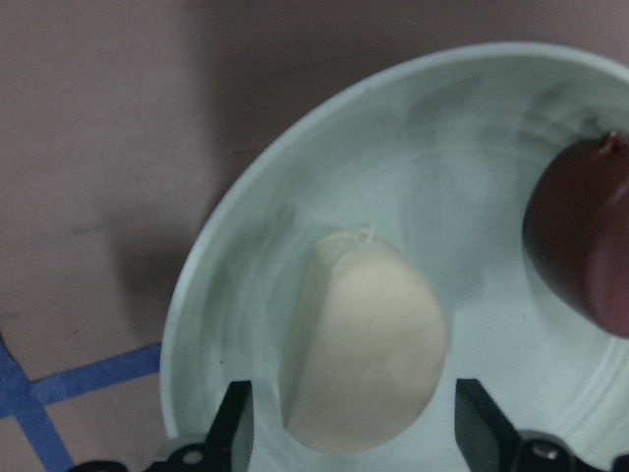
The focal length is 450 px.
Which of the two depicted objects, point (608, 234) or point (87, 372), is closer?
point (608, 234)

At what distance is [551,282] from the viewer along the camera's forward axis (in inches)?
5.91

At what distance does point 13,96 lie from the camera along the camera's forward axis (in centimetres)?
12.1

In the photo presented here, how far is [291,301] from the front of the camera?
0.501 feet

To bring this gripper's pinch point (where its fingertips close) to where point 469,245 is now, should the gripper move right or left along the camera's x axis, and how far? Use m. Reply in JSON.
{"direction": "right", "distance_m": 0.041}

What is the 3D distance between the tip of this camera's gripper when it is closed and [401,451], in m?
0.044

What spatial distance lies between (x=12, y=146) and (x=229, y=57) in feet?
0.212

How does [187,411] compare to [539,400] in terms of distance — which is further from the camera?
[539,400]

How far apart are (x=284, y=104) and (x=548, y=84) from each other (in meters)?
0.077

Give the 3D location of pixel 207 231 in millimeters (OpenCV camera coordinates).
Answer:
(-28, -1, 117)

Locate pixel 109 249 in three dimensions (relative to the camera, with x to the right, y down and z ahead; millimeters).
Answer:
(-64, 4, 139)

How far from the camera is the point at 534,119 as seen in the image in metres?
0.143

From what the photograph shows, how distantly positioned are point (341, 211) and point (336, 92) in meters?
0.037

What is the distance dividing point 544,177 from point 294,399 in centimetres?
10.6

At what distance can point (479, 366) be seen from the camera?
0.178 metres

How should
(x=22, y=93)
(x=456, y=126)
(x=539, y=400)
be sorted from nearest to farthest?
(x=22, y=93) → (x=456, y=126) → (x=539, y=400)

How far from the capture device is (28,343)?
14.4 cm

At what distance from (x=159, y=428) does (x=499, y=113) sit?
0.517ft

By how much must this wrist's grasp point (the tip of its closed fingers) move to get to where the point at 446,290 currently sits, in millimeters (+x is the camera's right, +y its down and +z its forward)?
(34, -39, 3)

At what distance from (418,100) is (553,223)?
2.32 inches

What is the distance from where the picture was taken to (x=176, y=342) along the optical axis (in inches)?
4.96

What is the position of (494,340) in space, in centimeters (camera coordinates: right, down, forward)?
(6.8, 4.1, 17.5)

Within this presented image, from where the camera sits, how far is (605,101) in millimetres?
134

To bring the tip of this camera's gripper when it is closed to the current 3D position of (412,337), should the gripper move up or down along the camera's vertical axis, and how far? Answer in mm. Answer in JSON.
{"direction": "up", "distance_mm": 31}

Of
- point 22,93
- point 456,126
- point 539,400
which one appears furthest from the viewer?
point 539,400

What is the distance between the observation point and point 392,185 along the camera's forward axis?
147 millimetres
